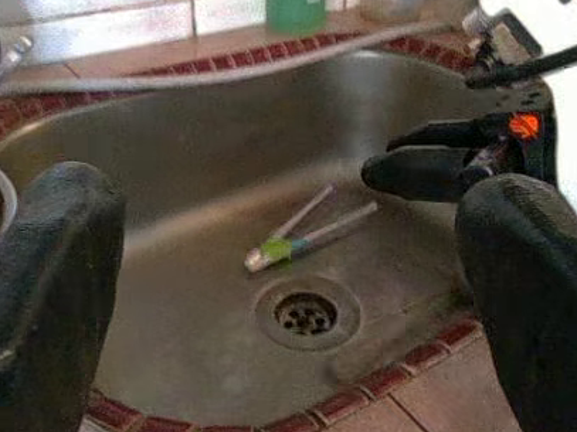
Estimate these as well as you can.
Query: What's the depth of the spot at 560,395 in this frame in mm? Digits only.
Result: 77
Query: how much behind the spot at 95,135 is the spot at 253,47
(in mm) Digits only.
Result: 94
Query: Which one is closer to the lens, the spot at 109,247 or the spot at 275,327, in this image?
Result: spot at 109,247
Query: Work out how far the spot at 426,142 is from the camera's viewpoint. (in mm) Digits only.
Result: 300
Query: What is the direct line distance between the spot at 165,133 and the spot at 275,327 in mm? Digits only.
Result: 183
